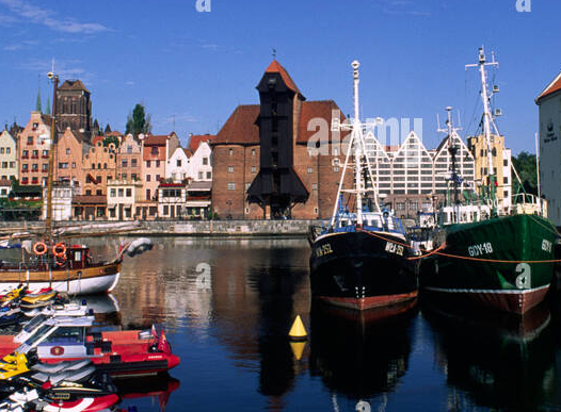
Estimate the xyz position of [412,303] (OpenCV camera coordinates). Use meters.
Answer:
(8.16, 6.00, 45.80)

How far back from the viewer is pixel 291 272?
6815 centimetres

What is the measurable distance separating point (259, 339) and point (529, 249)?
14.4 m

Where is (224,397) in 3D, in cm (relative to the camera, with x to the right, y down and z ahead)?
(-176, 636, 2560)

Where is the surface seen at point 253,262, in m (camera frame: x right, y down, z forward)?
(-2.52, 5.76, 78.33)

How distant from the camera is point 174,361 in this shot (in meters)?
28.2

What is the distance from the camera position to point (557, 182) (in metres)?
57.2

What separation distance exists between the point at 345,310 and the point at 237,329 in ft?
22.0

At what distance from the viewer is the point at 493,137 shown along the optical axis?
50744 millimetres

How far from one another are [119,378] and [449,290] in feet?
79.5

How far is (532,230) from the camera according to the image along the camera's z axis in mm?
37317

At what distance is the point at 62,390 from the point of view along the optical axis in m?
20.5

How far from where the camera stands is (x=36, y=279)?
160 ft

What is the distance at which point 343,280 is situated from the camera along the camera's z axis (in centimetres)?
4200

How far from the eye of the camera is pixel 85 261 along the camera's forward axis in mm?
52423

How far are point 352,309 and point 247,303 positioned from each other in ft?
29.4

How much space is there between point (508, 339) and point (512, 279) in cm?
438
